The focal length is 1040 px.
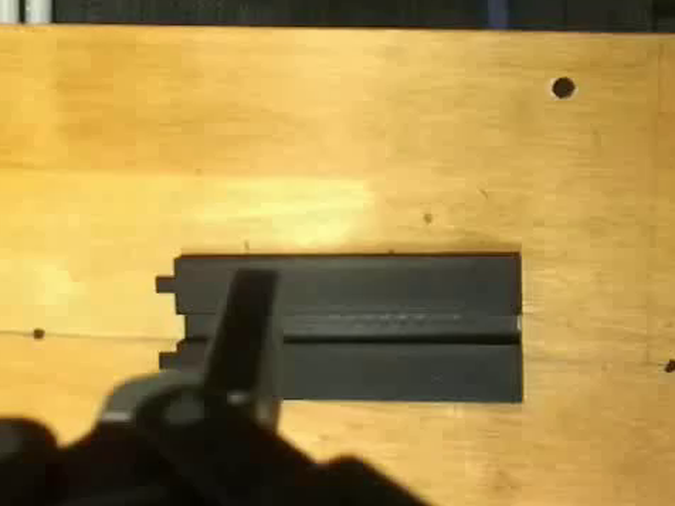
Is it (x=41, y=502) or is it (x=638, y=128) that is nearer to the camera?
(x=41, y=502)

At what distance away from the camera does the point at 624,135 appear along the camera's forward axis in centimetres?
44.1

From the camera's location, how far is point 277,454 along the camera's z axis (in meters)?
0.106

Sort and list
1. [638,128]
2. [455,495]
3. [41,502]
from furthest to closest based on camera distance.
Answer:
[455,495] > [638,128] > [41,502]

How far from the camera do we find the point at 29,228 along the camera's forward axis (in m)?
0.495

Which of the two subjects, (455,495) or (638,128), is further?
(455,495)

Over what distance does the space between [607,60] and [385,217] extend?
0.119 meters

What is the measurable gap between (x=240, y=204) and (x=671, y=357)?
20.2 centimetres

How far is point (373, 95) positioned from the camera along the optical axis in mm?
458

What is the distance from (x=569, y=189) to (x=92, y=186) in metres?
0.218

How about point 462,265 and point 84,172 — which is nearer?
point 462,265

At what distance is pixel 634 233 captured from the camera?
17.56 inches

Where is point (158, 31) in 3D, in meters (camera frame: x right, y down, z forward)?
(-0.082, -0.101, 0.471)

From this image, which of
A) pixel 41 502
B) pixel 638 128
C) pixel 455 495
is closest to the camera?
pixel 41 502

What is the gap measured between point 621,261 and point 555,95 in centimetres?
7.7

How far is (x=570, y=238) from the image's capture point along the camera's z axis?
17.76 inches

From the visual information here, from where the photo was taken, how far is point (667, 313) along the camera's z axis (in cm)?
44.9

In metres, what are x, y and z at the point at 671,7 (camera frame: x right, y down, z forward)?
(0.423, -0.310, 1.283)

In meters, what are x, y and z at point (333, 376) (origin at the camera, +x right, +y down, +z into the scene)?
(-0.001, 0.054, 0.467)

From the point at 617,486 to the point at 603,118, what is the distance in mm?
162

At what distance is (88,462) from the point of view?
11.5 centimetres

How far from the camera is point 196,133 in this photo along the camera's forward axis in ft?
1.556

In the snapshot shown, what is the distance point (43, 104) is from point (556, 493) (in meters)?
0.293
